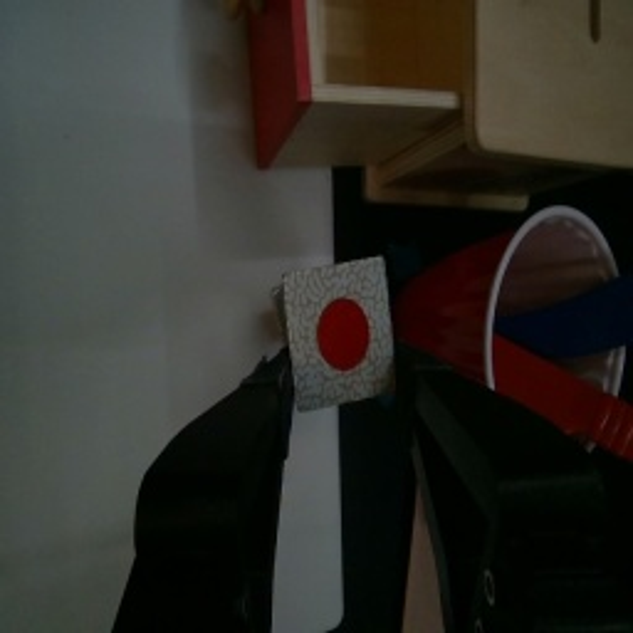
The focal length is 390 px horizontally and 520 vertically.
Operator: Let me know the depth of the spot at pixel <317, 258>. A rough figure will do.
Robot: 26cm
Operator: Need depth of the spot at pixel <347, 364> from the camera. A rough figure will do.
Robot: 14cm
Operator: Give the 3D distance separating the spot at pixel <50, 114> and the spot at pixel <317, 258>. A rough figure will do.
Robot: 16cm
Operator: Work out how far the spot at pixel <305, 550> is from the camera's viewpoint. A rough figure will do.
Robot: 27cm
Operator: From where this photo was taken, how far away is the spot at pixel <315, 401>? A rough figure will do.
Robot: 14cm
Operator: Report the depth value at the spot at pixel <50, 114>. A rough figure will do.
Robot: 20cm
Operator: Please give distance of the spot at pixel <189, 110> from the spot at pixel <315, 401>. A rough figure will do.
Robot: 16cm
